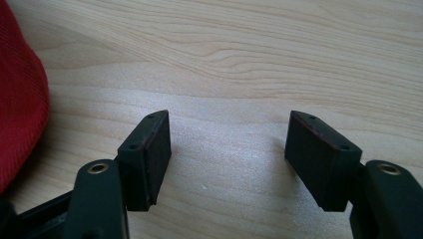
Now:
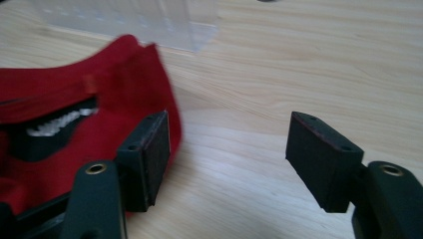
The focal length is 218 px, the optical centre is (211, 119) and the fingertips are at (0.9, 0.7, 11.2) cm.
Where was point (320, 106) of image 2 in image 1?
[274, 55]
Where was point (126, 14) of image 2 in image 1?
out of view
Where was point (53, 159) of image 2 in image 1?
out of view
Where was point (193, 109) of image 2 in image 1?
[96, 64]
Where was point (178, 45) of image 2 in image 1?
out of view
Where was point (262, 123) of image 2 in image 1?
[197, 82]
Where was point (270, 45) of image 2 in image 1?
out of view
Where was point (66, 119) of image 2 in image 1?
out of view
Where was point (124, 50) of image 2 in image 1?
out of view
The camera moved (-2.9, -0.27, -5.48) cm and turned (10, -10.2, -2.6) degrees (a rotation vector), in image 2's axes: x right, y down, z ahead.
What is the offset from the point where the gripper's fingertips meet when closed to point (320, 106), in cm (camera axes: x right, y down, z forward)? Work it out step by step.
In image 1: (274, 55)
Lens distortion: small
Corrected for the turn = (274, 55) rotated by (-10, 10.2, 2.6) degrees = (318, 96)
Disparity in y = 96 - 106 = -10 px
Pixels from centre = 96 - 119 = -23 px
Depth = (focal length · move down - pixels from centre · move ahead) / disparity = (218 · (-0.27) - (-23) · (-5.48)) / (-10) = (-58.86 - 126.04) / (-10) = -184.9 / (-10) = 18.5 cm
Right of the camera ≈ 9.4 cm
Down from the camera ≈ -1.1 cm
From the fingertips = (right, down, depth) - fingertips = (9.4, -1.1, 18.5) - (0.9, 0.7, 11.2) = (8.5, -1.8, 7.3) cm
Between the fingers? no
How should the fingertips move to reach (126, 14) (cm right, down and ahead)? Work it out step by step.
In image 1: out of view, so can't triangulate
Depth ≈ 26.5 cm
Right of the camera ≈ -10.4 cm
Down from the camera ≈ -12.9 cm
From the fingertips = (right, down, depth) - fingertips = (-10.4, -12.9, 26.5) - (0.9, 0.7, 11.2) = (-11.3, -13.6, 15.3) cm
Between the fingers? no
